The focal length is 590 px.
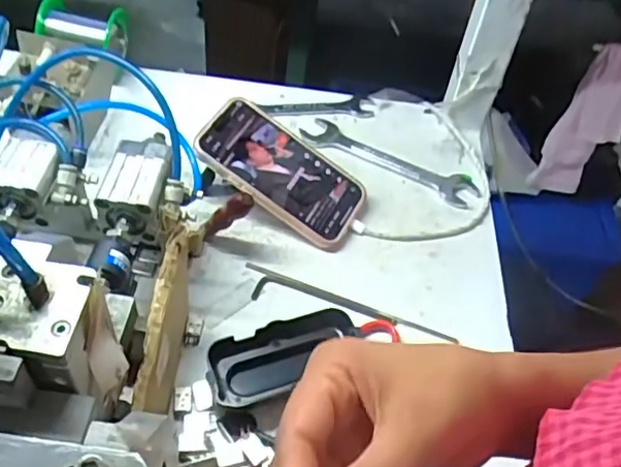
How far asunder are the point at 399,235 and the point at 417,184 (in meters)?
0.071

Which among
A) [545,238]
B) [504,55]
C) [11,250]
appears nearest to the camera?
[11,250]

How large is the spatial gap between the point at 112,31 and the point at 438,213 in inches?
14.23

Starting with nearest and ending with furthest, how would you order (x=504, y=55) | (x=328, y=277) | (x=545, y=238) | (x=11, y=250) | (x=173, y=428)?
(x=11, y=250) → (x=173, y=428) → (x=328, y=277) → (x=504, y=55) → (x=545, y=238)

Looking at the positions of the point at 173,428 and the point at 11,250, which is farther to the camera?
the point at 173,428

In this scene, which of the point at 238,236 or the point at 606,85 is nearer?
the point at 238,236

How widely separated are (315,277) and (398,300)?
7.1cm

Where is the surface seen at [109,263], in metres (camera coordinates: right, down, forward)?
(-0.124, 0.019, 0.362)

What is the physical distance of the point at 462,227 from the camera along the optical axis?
21.13 inches

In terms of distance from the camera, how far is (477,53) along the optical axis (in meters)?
0.561

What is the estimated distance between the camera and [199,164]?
1.672 feet

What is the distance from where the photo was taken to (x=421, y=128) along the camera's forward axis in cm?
63.3

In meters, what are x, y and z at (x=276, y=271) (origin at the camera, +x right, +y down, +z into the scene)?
(-0.028, 0.031, 0.493)

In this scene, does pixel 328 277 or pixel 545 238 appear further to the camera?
pixel 545 238

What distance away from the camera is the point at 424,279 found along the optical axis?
504 millimetres

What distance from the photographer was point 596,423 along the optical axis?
240 millimetres

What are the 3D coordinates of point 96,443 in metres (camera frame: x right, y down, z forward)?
(-0.067, 0.065, 0.185)

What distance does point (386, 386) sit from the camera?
0.782 feet

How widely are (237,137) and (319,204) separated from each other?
0.090m

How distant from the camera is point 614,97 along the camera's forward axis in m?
0.867

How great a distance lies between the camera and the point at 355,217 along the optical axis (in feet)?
1.731

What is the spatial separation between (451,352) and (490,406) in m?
0.026

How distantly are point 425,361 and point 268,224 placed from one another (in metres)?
0.293
